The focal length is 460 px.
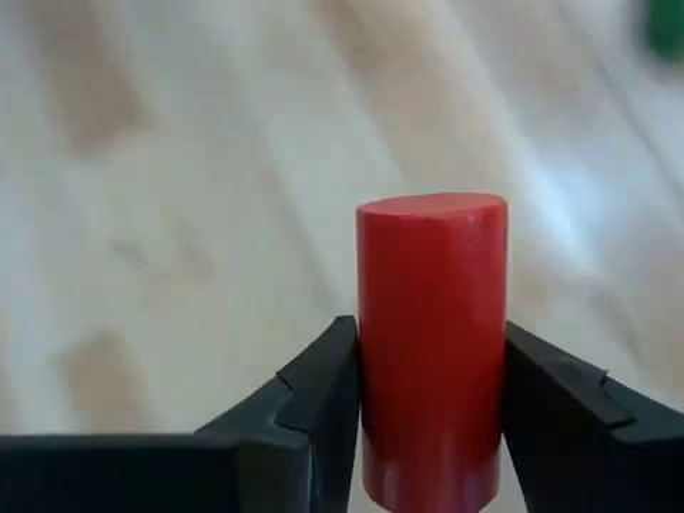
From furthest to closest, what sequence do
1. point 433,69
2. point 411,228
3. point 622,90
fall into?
point 433,69 > point 622,90 > point 411,228

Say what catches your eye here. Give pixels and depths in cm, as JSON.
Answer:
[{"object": "red cylinder", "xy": [429, 355], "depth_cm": 7.9}]

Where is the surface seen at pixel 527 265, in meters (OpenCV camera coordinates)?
(0.063, 0.003, 0.152)

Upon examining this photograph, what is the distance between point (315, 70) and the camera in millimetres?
187

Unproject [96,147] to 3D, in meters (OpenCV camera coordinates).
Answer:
(-0.113, -0.050, 0.223)

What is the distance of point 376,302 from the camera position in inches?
3.27

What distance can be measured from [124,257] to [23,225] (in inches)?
2.47

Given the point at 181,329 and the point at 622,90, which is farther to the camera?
the point at 181,329

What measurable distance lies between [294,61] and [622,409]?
17.5 centimetres

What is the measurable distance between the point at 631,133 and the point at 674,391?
0.275 feet

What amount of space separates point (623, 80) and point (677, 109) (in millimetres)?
19

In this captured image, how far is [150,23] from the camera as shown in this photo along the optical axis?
21.9 centimetres

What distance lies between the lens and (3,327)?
0.23 meters

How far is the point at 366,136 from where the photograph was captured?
17.7 centimetres

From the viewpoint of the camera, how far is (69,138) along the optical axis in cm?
22.9

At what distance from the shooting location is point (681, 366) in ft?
0.44

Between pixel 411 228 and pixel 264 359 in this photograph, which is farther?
pixel 264 359

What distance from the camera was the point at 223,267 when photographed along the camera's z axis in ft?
0.64
